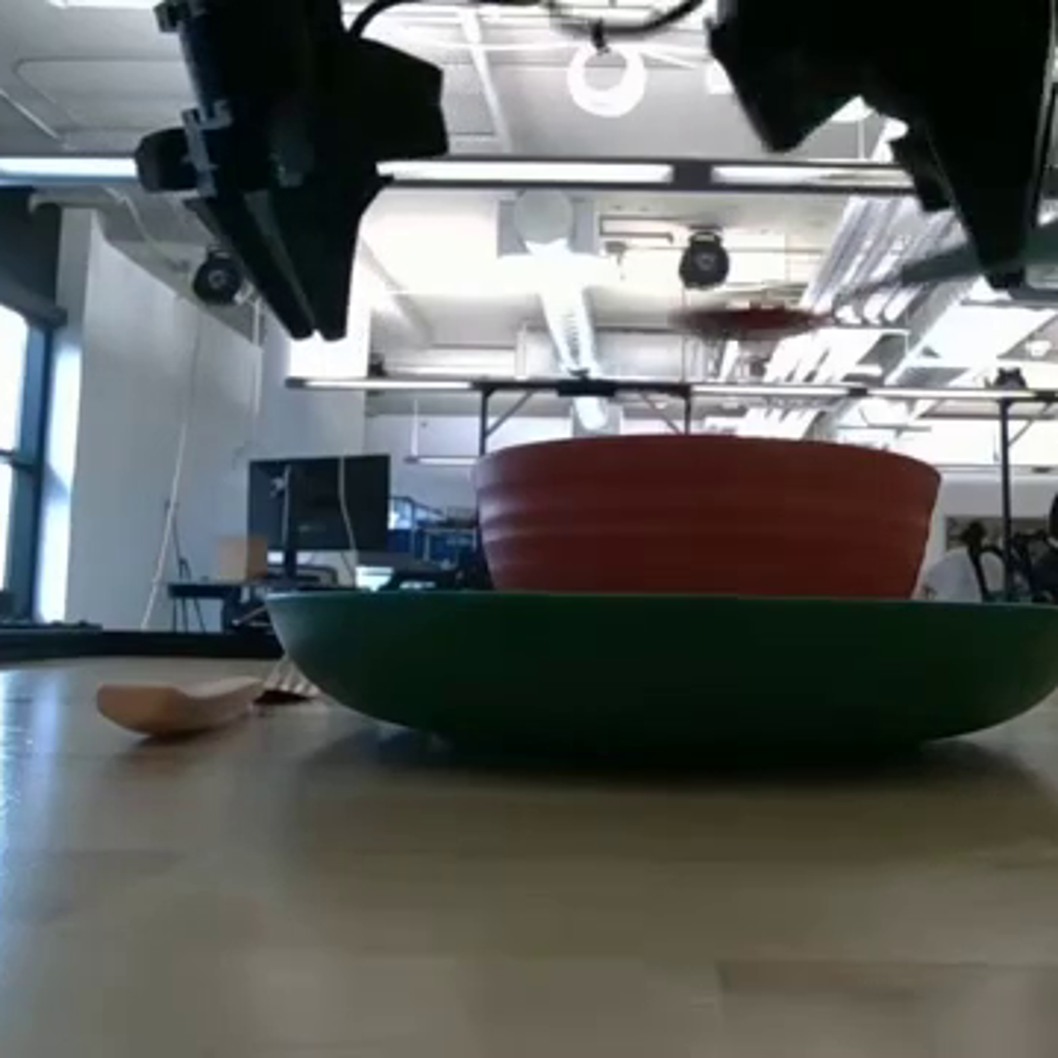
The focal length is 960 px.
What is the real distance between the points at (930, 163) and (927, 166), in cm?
0.4
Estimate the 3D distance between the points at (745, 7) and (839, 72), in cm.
5.2
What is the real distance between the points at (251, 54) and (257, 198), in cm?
5.7
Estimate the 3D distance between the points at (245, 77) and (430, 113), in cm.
8.4
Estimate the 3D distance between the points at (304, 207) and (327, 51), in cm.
6.9
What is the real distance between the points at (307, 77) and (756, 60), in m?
0.193
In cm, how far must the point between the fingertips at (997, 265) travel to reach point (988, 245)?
0.8
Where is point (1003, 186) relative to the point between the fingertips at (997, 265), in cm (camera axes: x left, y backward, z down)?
0.1, 0.8, -2.4
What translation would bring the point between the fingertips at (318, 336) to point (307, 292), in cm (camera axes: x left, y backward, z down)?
-0.6, 3.3, -1.3
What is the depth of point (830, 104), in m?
0.380
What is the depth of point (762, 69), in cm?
34.6
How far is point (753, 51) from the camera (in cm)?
34.9
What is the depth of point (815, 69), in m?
0.359
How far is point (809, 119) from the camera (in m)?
0.383
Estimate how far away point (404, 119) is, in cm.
37.0
